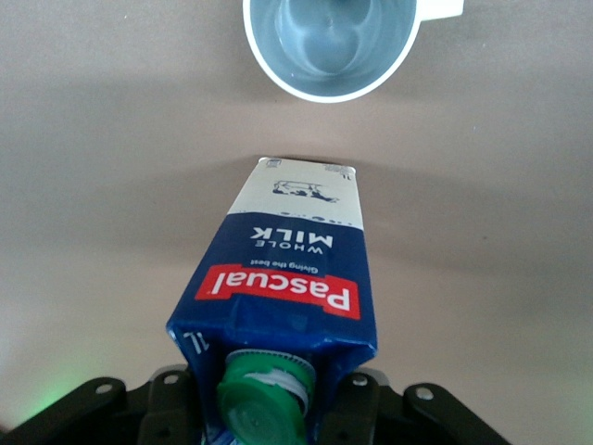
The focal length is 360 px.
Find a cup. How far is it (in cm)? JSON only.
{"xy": [328, 51], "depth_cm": 25.7}
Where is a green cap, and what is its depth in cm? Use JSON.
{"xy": [262, 388], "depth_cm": 11.0}
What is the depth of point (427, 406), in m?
0.10
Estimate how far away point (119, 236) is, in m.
0.35
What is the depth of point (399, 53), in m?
0.17
